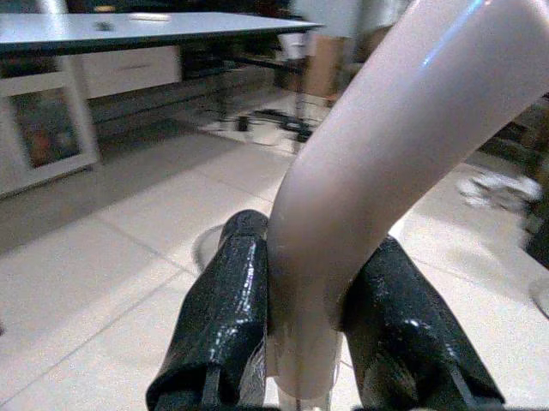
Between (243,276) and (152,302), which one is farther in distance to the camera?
(152,302)

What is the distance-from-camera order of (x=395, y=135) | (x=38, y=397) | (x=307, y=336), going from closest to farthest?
(x=395, y=135) → (x=307, y=336) → (x=38, y=397)

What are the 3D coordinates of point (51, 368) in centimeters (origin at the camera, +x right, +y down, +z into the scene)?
(-51.0, 38.4, 79.6)

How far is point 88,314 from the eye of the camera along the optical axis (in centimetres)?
90.5

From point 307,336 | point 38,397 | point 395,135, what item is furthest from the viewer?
point 38,397

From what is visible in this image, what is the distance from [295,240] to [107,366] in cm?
91.7

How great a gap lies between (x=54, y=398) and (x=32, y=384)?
69mm

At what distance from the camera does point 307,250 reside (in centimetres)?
6.3

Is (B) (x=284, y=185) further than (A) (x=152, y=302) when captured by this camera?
No

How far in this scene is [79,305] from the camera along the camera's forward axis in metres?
0.92

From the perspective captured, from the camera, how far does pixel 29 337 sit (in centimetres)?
84.8

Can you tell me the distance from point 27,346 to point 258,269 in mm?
1026

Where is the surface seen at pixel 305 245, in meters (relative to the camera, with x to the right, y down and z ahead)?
(0.006, 0.008, 0.063)

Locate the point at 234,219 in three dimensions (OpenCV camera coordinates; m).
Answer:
(-0.009, 0.004, 0.083)

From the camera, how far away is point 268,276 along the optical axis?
0.07 meters

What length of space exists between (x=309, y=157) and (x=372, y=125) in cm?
1.2

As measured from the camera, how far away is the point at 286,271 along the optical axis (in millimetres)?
67

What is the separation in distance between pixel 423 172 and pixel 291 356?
0.183 feet

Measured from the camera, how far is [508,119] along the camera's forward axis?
0.06m

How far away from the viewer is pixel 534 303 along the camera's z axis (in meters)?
1.01

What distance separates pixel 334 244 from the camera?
0.06 meters

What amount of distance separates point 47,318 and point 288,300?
3.427 feet
